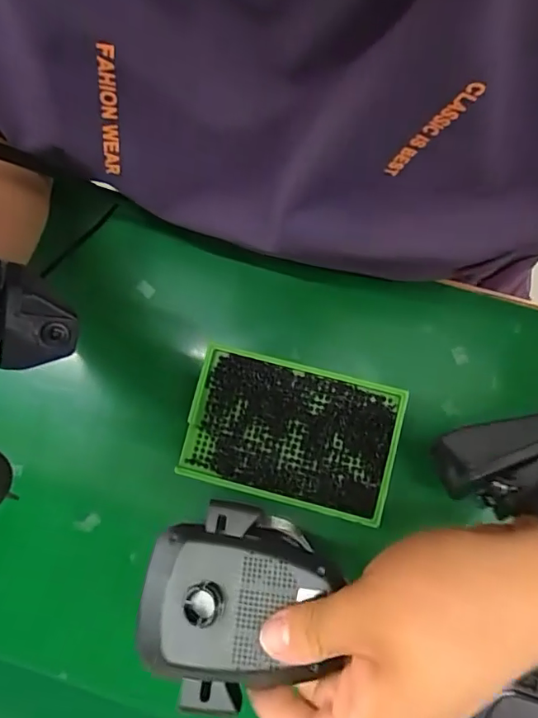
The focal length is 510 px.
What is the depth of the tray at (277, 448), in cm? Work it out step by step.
Edge pixels: (190, 408), (394, 460)
True size: about 14.1 cm
Apparent size = sqrt((394 - 190)^2 + (460 - 408)^2) = 211 px
Depth = focal length * true size / apparent size = 510 * 14.1 / 211 = 34.1 cm
